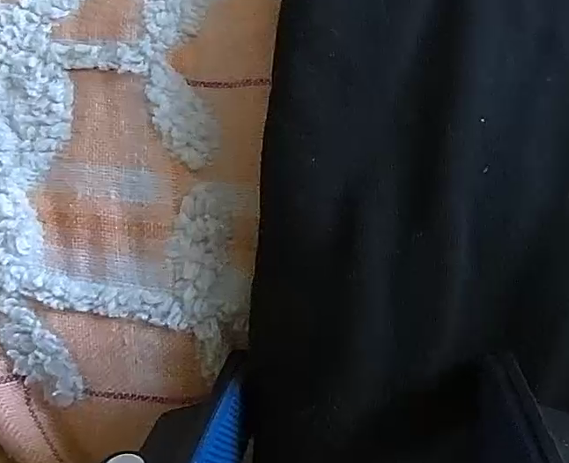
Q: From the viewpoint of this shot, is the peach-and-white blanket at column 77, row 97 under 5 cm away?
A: Nope
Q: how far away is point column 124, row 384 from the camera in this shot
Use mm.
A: Roughly 108 mm
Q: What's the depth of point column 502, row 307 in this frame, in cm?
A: Roughly 11.2 cm
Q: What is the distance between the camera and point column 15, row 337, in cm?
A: Roughly 10.2 cm
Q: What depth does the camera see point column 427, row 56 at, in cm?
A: Roughly 12.2 cm
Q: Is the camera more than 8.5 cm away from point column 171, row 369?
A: Yep
